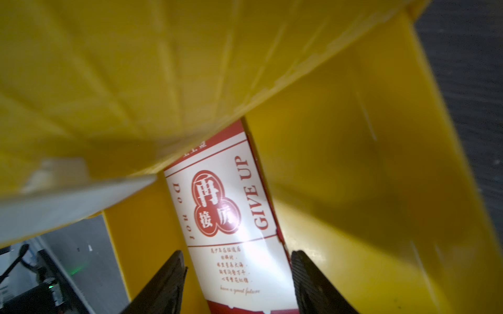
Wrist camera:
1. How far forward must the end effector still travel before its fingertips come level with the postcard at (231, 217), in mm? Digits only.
52
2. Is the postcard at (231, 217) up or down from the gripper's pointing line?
down
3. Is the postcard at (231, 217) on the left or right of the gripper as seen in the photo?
left
